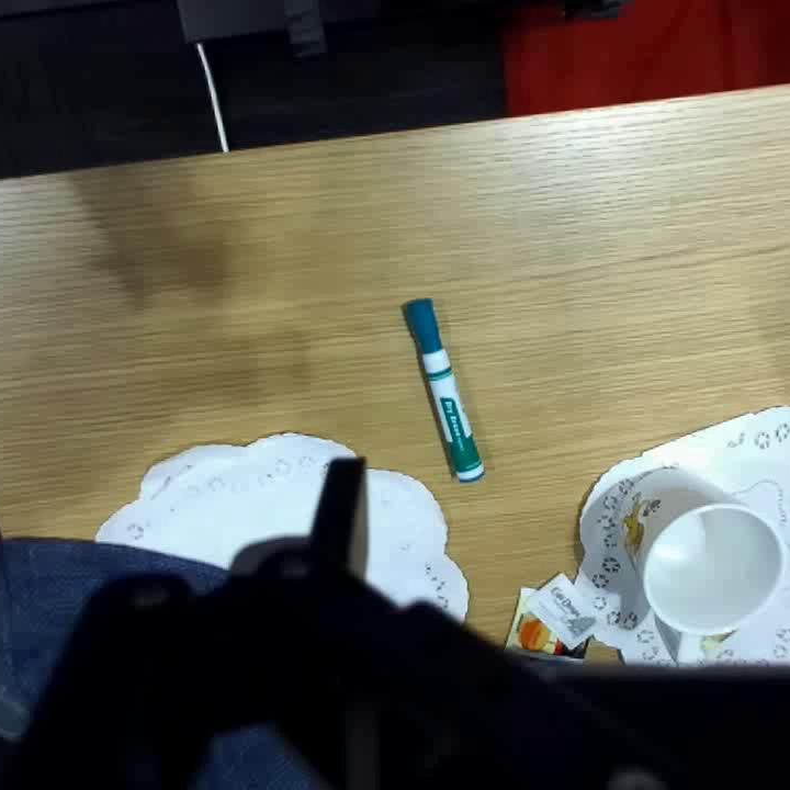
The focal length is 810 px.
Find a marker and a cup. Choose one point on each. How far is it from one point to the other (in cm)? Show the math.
Marker: at (465, 464), depth ≈ 55.6 cm
Cup: at (710, 552), depth ≈ 58.3 cm
Gap in the image plane ≈ 19.0 cm
Depth gap = 58.3 - 55.6 = 2.7 cm
Distance = sqrt(gap in the image plane^2 + depth gap^2) = sqrt(19.0^2 + 2.7^2) = 19.2 cm
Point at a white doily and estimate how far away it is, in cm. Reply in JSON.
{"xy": [227, 497], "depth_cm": 56.5}
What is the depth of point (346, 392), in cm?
55.3
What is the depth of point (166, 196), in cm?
50.4
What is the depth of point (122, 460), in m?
0.553
